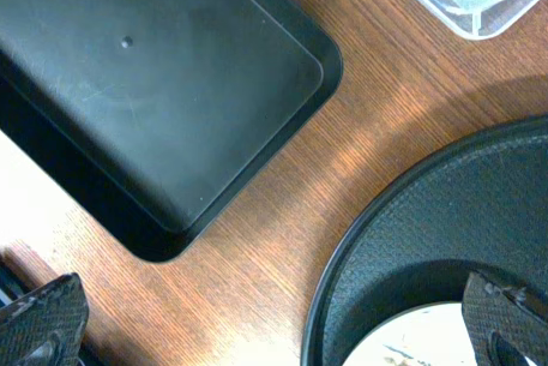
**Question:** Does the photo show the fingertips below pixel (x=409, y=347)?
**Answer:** nope

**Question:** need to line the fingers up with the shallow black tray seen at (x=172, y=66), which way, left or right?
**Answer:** left

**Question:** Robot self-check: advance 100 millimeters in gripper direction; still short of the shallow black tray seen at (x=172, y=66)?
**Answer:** yep

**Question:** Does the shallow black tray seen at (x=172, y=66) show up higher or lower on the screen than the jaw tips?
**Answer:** higher

